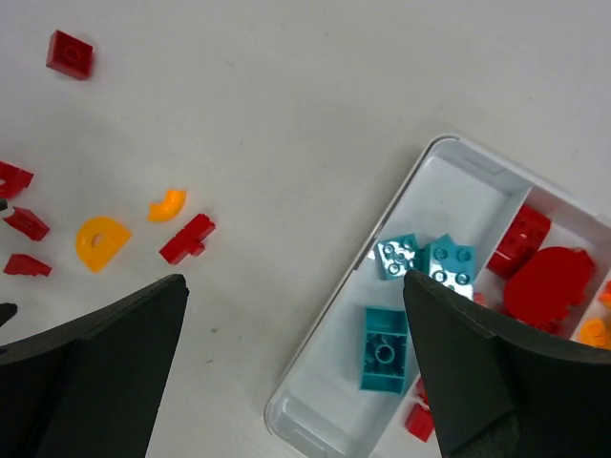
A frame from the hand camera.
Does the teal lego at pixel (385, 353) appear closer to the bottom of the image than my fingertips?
yes
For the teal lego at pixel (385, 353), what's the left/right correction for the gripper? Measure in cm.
right by 6.2 cm
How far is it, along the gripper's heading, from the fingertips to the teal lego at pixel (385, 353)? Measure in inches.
1.0 in
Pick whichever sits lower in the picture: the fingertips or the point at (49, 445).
the point at (49, 445)
